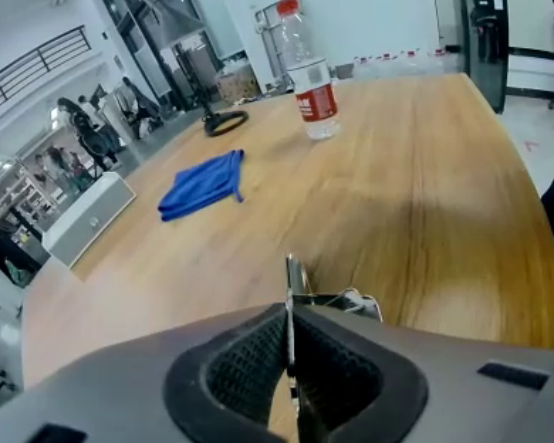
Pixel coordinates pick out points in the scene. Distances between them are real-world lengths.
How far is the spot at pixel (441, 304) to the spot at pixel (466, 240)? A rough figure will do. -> Best guess: 0.07 metres.
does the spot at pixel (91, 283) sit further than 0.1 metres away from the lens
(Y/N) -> Y.
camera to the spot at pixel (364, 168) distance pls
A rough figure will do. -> Looks like 0.27 metres.
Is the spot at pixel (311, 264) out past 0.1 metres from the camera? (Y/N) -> Y.
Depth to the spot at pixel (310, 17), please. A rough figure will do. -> Approximately 1.75 metres.
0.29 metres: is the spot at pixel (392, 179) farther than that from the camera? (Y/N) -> N.
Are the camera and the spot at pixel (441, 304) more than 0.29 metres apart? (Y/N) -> N.
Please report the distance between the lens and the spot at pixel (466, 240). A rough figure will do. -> Maybe 0.15 metres.
